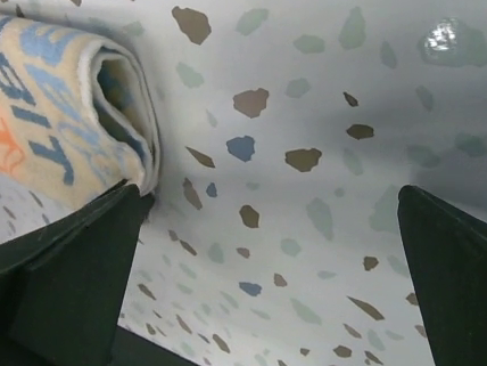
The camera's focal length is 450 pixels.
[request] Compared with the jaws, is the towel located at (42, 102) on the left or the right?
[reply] left
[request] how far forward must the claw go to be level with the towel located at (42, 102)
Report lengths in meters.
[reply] 0.088m
